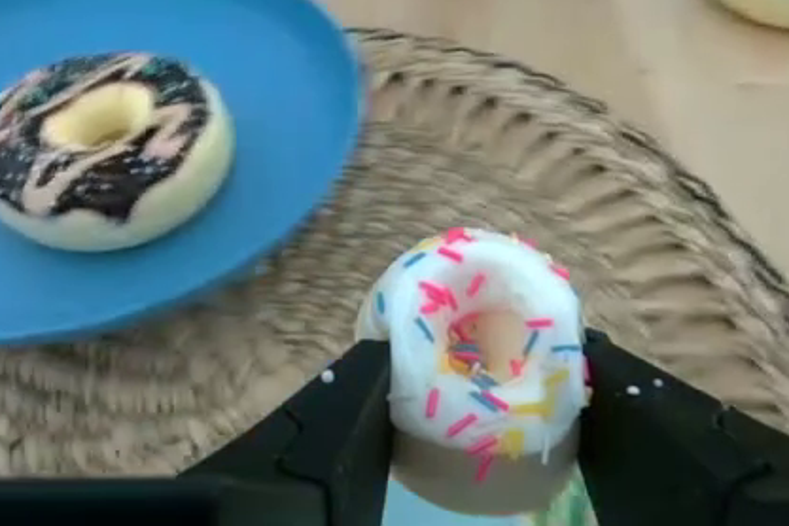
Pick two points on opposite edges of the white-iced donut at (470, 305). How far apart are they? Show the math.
Real size: about 4.7 cm
Edges: (462, 229), (484, 513)
Size in the image = sqrt((484 - 462)^2 + (513 - 229)^2) = 285 px
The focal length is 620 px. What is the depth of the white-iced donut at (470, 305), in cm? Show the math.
Distance = focal length * real size / size in the image = 620 * 4.7 / 285 = 10.2 cm
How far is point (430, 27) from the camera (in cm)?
31.6
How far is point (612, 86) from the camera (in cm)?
29.9
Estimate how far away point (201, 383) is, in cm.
18.8
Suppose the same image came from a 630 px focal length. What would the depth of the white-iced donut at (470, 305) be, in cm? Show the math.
Distance = focal length * real size / size in the image = 630 * 4.7 / 285 = 10.4 cm
